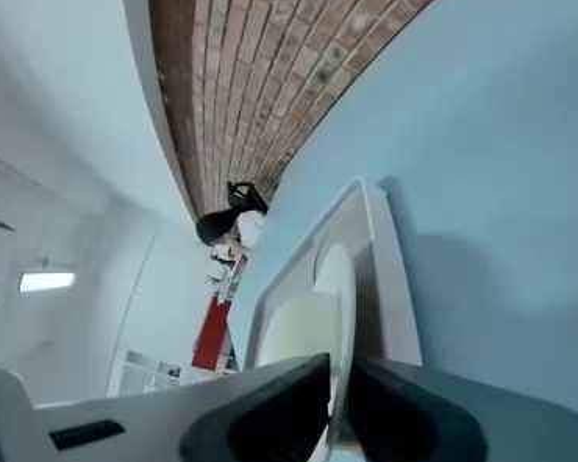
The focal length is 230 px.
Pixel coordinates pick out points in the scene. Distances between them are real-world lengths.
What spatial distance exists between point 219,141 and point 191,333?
3.667 m

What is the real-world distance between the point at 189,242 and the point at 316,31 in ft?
13.469

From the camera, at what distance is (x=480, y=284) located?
97mm

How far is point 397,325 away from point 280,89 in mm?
854

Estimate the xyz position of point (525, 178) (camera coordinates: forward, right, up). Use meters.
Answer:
(0.088, 0.128, 0.031)

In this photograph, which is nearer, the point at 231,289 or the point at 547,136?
the point at 547,136

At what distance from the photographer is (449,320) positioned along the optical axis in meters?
0.107

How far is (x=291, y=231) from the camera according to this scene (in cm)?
53.6

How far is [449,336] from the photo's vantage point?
102mm

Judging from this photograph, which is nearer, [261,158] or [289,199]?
[289,199]

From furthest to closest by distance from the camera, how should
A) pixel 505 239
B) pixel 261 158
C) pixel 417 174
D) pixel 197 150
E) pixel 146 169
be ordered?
pixel 146 169, pixel 197 150, pixel 261 158, pixel 417 174, pixel 505 239

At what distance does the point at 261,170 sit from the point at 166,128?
0.579m

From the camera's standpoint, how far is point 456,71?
179 millimetres

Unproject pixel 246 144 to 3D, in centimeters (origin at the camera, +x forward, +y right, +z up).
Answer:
(120.2, -23.0, 44.4)

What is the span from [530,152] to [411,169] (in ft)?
0.366

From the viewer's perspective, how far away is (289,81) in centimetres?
71.8

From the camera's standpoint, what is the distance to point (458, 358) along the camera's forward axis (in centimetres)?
9.2

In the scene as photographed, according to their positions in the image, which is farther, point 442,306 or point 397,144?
point 397,144

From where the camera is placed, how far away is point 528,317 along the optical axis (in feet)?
0.219

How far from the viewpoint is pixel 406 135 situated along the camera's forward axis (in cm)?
22.8

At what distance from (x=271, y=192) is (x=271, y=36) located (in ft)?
3.730

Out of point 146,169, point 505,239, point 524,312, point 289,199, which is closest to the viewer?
point 524,312

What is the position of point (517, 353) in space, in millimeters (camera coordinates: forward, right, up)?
(65, 97, -55)
